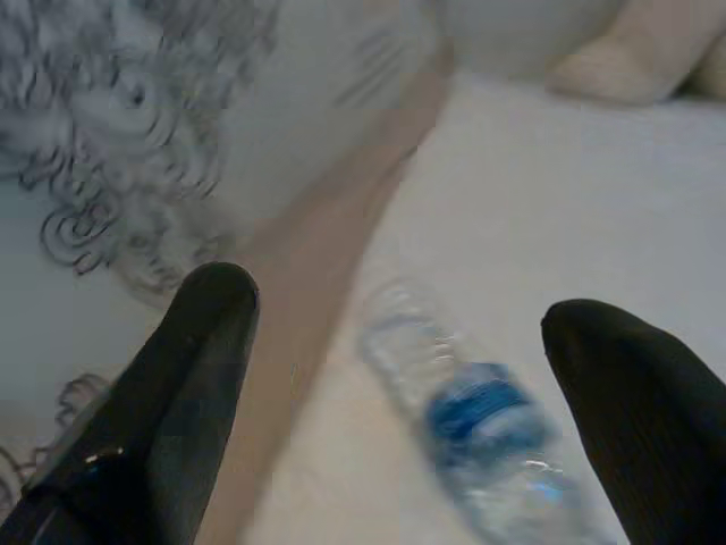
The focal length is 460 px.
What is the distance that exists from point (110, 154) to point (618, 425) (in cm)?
25.7

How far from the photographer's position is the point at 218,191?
0.333 m

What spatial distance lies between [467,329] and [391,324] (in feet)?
0.215

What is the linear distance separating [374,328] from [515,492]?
173mm

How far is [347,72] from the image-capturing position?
571 mm

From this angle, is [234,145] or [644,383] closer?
[644,383]

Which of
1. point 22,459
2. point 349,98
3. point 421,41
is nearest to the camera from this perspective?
point 22,459

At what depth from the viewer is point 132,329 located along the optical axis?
25.0cm

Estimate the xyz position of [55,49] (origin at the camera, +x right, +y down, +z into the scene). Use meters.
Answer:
(-0.144, -0.103, 0.212)

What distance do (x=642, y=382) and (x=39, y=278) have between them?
23.1cm

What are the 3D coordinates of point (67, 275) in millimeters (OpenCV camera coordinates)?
(-141, 1, 217)

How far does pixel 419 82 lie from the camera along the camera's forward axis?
88.5cm

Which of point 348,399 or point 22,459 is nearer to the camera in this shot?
point 22,459

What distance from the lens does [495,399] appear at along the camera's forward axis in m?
0.259

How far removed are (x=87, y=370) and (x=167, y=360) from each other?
7.43 inches

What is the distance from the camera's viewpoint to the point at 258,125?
0.382 meters

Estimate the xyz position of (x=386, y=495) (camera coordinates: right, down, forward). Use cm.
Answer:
(1.1, 13.1, 27.1)

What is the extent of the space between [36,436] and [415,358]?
247 mm

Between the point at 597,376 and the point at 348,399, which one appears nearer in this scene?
the point at 597,376

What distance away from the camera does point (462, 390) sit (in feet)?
0.865

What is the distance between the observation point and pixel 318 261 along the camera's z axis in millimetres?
447

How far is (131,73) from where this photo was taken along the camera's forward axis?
0.252 meters

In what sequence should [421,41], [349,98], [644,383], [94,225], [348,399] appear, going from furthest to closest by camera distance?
[421,41]
[349,98]
[348,399]
[94,225]
[644,383]
